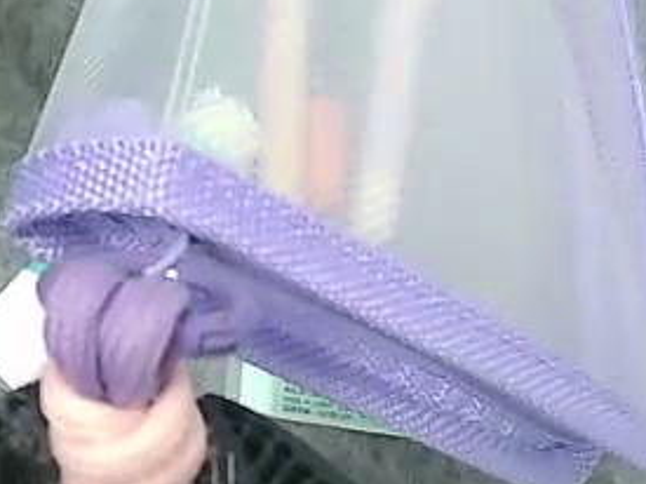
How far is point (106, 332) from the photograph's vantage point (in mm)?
114

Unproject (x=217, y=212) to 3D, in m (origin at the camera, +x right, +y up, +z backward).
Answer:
(-0.014, 0.004, -0.136)

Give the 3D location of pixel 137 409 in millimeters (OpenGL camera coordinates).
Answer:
(-21, -19, -116)

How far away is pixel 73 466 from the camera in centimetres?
11.5

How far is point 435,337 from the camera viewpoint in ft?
0.508

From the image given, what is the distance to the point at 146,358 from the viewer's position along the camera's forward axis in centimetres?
11.4

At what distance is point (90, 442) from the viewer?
0.114 metres

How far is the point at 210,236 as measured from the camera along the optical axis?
0.448 ft

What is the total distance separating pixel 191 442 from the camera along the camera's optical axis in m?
0.120

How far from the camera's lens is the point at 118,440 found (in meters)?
0.115
